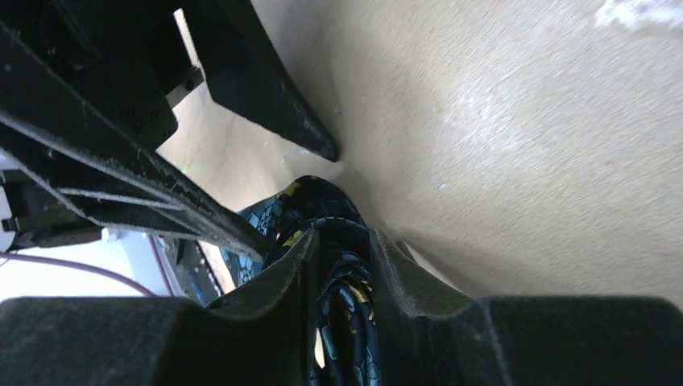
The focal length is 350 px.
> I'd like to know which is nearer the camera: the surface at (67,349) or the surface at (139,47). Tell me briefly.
The surface at (67,349) is in front.
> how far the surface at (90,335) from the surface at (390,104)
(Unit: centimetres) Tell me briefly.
Around 12.5 centimeters.
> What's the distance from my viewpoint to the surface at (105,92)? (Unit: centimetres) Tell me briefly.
It's roughly 13.7 centimeters from the lens.
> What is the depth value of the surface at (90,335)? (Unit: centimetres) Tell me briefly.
Estimated at 3.2 centimeters.
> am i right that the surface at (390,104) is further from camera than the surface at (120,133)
yes
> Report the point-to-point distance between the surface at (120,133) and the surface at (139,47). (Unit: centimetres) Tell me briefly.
5.3 centimeters
